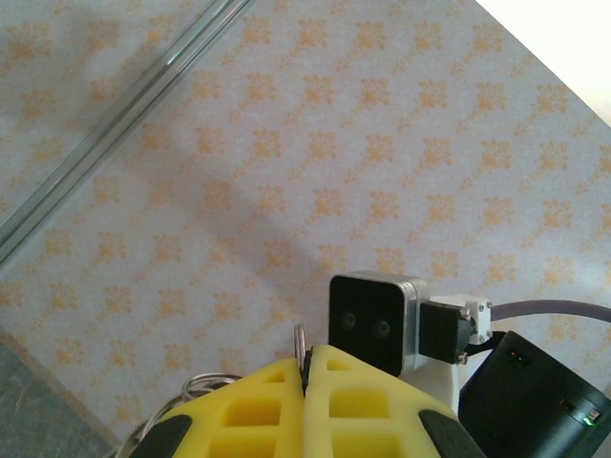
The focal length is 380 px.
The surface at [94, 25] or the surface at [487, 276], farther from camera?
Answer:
It would be the surface at [487, 276].
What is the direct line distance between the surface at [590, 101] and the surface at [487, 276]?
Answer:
It comes to 332 mm.
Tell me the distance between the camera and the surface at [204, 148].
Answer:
Approximately 630 mm.
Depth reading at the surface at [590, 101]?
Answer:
Approximately 611 mm.
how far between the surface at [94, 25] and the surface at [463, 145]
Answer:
approx 556 mm
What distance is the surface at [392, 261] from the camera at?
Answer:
630 mm.
